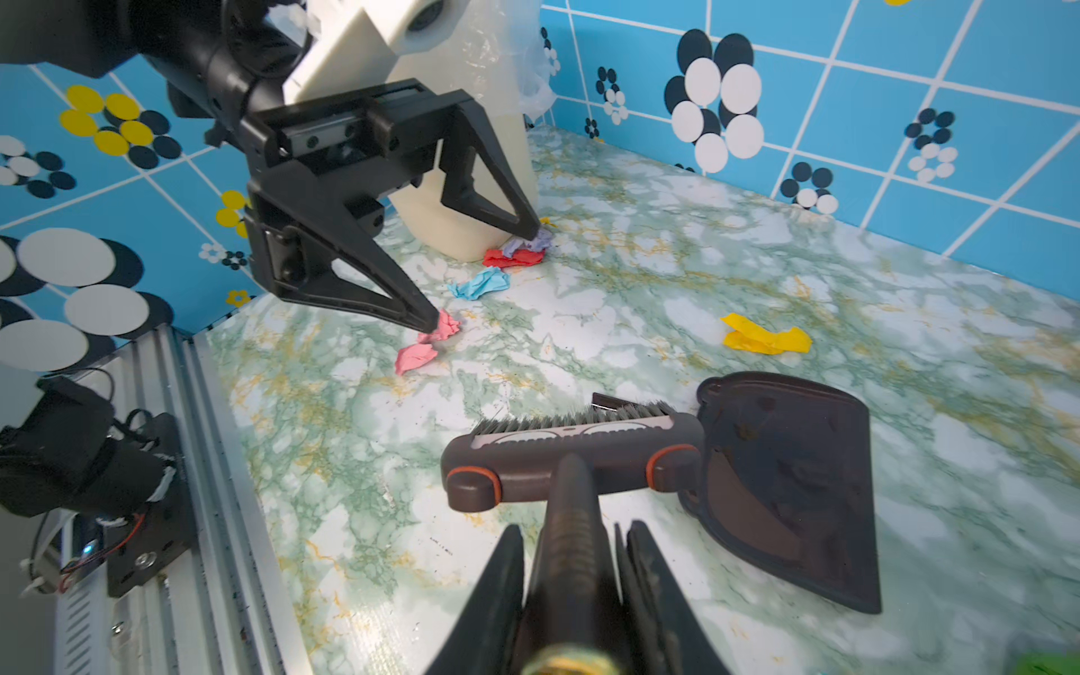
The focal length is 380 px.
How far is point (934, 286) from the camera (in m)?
0.416
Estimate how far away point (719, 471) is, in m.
0.333
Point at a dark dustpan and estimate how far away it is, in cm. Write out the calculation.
Pixel: (782, 500)
Edges: (776, 575), (809, 381)
Apparent span = sqrt((809 - 776)^2 + (575 - 381)^2) = 197 px
Real span: about 16.7 cm
Distance = focal length * real span / apparent span = 380 * 16.7 / 197 = 32.2 cm
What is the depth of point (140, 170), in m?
0.515
